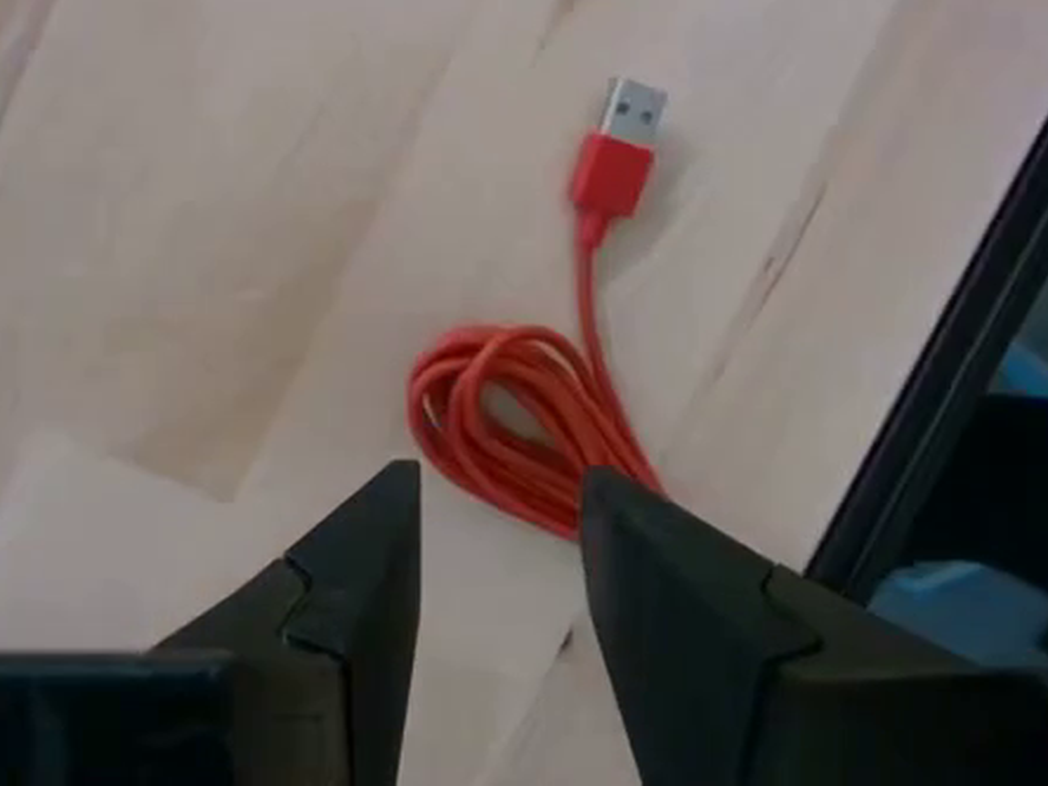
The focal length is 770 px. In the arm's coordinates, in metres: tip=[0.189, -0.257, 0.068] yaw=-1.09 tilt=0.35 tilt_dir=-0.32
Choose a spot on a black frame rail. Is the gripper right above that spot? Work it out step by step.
Black frame rail: pixel (992, 291)
Spot straight below the gripper: (393, 415)
Gap right in the picture ~ 0.161 m
Gap up in the picture ~ 0.029 m
Picture right, in the arm's axes = (cos(yaw), sin(yaw)) = (cos(-1.09), sin(-1.09)) = (0.462, -0.887)
Picture up, in the arm's axes = (-sin(yaw), cos(yaw)) = (0.887, 0.462)
Move = gap right * picture right + gap up * picture up = 0.161 * (0.462, -0.887) + 0.029 * (0.887, 0.462) = (0.100, -0.129) m
Goal = tip + move = (0.189, -0.257) + (0.100, -0.129) = (0.289, -0.386) m
Distance to move = sqrt(0.100**2 + (-0.129)**2) = 0.163 m
Lined up (within 0.02 m)? 0.163 >= 0.02, so no
